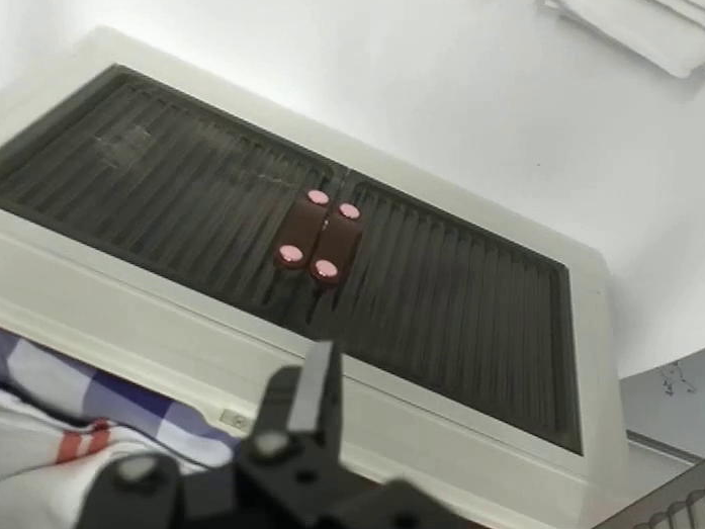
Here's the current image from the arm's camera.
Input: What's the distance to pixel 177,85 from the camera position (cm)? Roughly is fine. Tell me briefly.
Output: Close to 60cm.
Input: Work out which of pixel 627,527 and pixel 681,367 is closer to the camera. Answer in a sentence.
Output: That would be pixel 627,527.
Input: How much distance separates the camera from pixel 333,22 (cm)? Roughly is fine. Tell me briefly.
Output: 58cm.
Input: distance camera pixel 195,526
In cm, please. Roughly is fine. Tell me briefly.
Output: Around 11cm.
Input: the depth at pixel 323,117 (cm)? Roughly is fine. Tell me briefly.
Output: Roughly 63cm.
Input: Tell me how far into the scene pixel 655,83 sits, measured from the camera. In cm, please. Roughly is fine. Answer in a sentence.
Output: It's about 55cm away.
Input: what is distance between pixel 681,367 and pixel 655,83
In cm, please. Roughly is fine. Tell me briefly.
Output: Estimated: 73cm.
